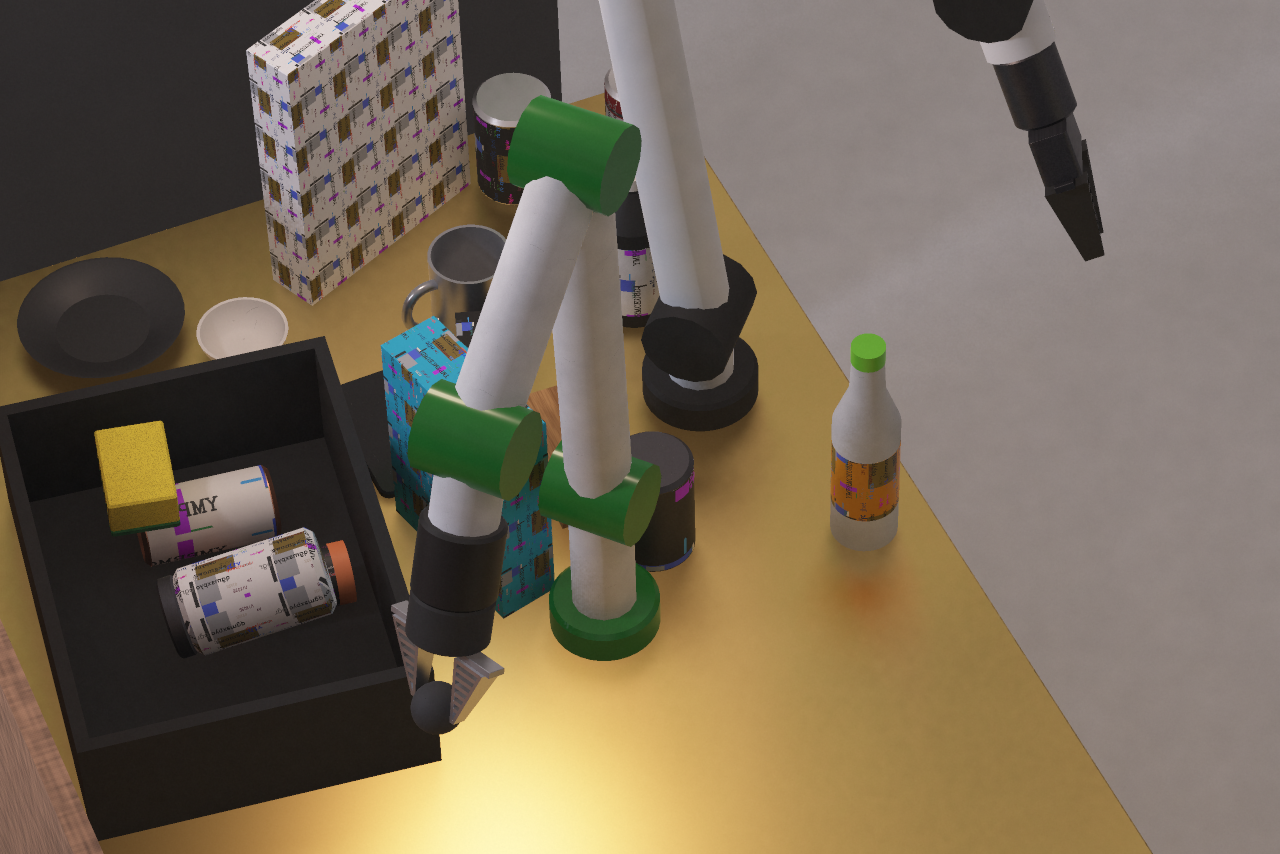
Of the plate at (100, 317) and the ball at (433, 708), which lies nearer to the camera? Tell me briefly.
The ball is closer to the camera.

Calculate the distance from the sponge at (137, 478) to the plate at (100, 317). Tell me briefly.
Around 1.1 ft, point to point.

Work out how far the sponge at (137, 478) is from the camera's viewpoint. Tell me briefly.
Close to 12.5 ft.

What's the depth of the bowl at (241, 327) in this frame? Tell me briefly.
Roughly 13.3 ft.

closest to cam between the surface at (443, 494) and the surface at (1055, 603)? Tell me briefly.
The surface at (443, 494), by the look of it.

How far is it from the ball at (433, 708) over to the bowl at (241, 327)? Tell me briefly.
Estimated: 2.3 ft.

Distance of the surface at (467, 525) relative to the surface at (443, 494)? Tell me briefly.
Around 0.1 ft, point to point.

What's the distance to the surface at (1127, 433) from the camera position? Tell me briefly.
Around 16.6 ft.

